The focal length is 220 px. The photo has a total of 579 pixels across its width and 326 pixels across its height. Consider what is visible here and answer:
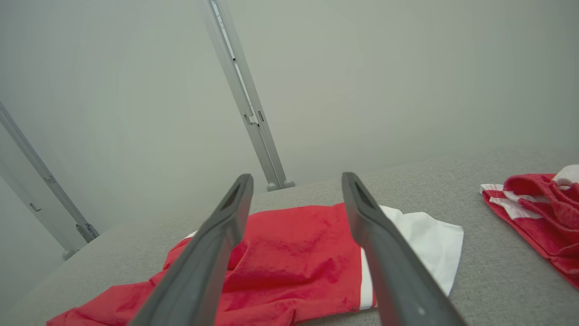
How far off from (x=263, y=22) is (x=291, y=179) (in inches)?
19.83

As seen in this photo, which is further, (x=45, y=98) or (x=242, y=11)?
(x=45, y=98)

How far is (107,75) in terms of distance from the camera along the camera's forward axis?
2.480 ft

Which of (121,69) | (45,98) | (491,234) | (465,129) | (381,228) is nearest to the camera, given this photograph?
(381,228)

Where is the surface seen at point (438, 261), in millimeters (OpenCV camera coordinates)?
(152, 100, 222)

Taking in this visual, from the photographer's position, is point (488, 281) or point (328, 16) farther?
point (328, 16)

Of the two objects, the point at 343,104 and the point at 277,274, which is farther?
the point at 343,104

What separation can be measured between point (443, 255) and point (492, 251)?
0.163 ft

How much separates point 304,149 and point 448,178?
1.494 ft

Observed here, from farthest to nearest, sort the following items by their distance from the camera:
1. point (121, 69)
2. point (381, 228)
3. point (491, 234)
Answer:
point (121, 69), point (491, 234), point (381, 228)

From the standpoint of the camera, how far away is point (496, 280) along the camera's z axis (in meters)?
0.20

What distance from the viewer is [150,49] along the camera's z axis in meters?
0.70

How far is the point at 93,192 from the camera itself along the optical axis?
1.00 m

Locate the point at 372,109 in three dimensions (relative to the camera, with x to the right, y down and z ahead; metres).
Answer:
(0.250, -0.159, 0.670)

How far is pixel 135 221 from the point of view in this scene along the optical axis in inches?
22.72

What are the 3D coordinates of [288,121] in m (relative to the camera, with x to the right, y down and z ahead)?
(-0.002, -0.133, 0.725)

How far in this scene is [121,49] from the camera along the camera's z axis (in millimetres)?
713

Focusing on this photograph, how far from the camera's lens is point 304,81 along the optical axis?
26.28 inches

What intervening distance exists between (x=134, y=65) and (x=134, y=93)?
9.6 cm

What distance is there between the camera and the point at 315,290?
0.776ft

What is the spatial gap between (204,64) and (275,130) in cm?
30.2

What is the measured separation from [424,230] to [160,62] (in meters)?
0.83

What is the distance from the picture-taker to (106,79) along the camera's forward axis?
76.2 centimetres
